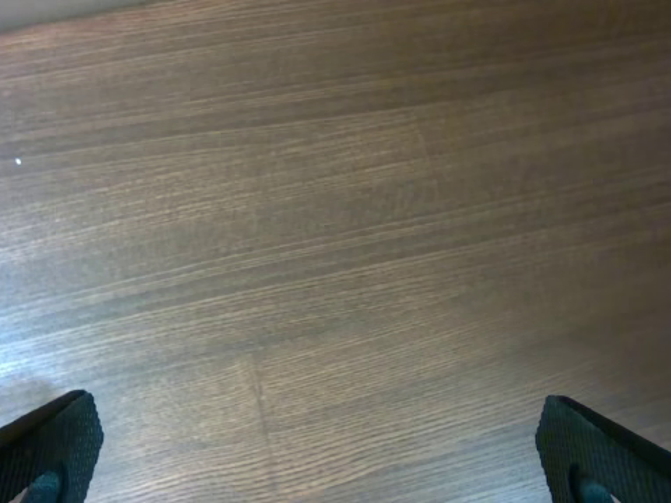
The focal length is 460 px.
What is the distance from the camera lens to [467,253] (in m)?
0.348

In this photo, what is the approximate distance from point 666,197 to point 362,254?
25.6 cm

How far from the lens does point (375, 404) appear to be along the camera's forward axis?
320mm

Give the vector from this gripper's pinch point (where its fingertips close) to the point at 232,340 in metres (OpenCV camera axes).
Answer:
(-0.069, 0.028, 0.223)

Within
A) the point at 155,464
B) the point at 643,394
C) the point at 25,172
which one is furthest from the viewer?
the point at 643,394

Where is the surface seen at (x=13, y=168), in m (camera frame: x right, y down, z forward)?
(-0.236, -0.061, 0.321)

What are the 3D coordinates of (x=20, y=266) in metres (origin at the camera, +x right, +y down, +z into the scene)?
(-0.222, 0.010, 0.310)

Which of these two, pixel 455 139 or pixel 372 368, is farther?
pixel 455 139

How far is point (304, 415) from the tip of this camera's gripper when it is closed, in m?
0.234

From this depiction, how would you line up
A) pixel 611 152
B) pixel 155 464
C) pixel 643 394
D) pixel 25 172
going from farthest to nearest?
pixel 611 152 → pixel 643 394 → pixel 25 172 → pixel 155 464

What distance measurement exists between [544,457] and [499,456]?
261 mm

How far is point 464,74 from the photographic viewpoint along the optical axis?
14.79 inches

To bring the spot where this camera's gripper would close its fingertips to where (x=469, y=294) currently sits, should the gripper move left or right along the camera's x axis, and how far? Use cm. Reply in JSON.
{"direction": "right", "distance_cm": 10.3}

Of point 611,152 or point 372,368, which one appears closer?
point 372,368

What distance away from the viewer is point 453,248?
1.141 ft

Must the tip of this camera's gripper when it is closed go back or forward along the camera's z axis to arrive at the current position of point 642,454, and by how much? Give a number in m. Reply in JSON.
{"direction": "back", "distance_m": 0.026}

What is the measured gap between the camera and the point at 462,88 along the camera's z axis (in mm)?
373

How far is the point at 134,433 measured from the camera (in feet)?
0.982

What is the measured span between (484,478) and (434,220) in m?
0.188

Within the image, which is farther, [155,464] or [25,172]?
[25,172]

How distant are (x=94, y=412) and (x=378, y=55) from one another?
349 mm

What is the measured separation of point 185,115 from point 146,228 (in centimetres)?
9.2

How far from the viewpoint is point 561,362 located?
0.341 meters

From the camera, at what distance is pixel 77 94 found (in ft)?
1.103

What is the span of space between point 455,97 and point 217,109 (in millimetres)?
191

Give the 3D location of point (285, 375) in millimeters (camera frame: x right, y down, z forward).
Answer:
(-35, 87, 317)

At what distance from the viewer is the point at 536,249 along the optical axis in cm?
35.5
